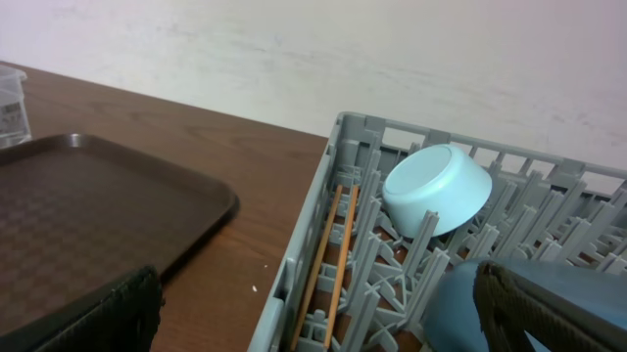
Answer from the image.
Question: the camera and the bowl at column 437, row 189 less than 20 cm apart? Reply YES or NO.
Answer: NO.

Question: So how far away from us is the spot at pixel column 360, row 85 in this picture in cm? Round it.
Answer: 56 cm.

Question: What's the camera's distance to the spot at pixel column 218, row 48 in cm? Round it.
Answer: 59 cm.

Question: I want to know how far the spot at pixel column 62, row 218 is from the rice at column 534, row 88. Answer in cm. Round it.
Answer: I'd need a view that shows the rice, and this one doesn't.

